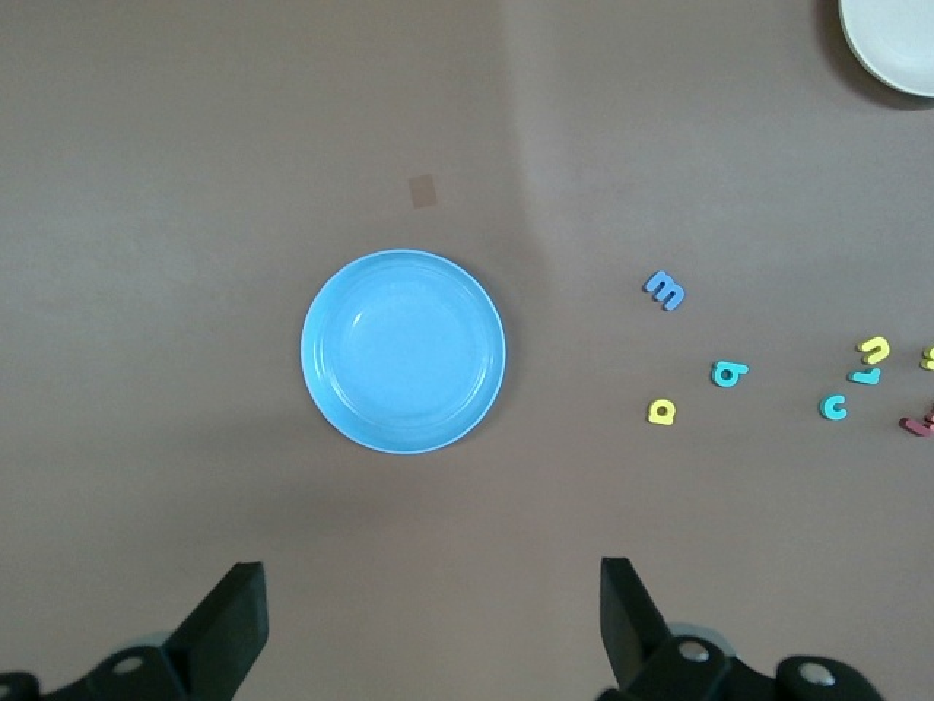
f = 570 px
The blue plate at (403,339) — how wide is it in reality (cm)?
20 centimeters

